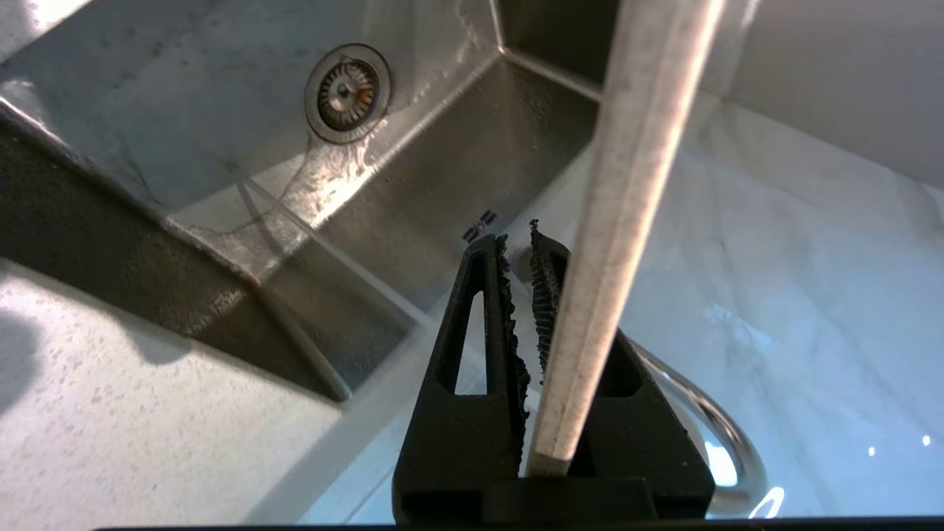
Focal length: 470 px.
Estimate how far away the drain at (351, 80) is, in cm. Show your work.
True span ≈ 11.4 cm
Endpoints: (331, 142), (363, 45)
Span in the image = sqrt((363 - 331)^2 + (142 - 45)^2) = 102 px
Depth = focal length * true span / span in the image = 470 * 11.4 / 102 = 52.5 cm
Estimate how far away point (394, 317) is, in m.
0.543
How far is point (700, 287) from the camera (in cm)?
58.6
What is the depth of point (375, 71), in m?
0.551
